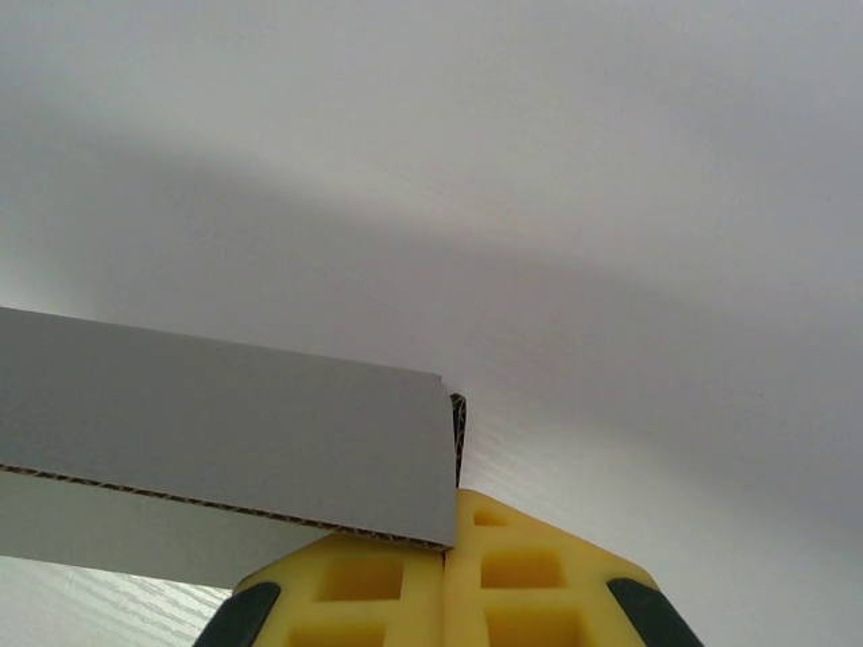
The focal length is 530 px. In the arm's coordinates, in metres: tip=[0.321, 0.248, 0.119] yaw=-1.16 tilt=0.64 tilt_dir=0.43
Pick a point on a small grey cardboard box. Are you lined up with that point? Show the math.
Small grey cardboard box: pixel (171, 457)
Where the gripper would land, going straight down: (442, 471)
Error right in the picture ≈ -0.038 m
Error up in the picture ≈ 0.013 m
Picture right, in the arm's axes = (cos(yaw), sin(yaw)) = (cos(-1.16), sin(-1.16)) = (0.399, -0.917)
Picture up, in the arm's axes = (-sin(yaw), cos(yaw)) = (0.917, 0.399)
Move = error right * picture right + error up * picture up = -0.038 * (0.399, -0.917) + 0.013 * (0.917, 0.399) = (-0.003, 0.040) m
Goal = tip + move = (0.321, 0.248) + (-0.003, 0.040) = (0.318, 0.288) m
Distance to move = sqrt((-0.003)^2 + 0.040^2) = 0.040 m
Lined up (within 0.02 m)? 0.040 >= 0.02, so no
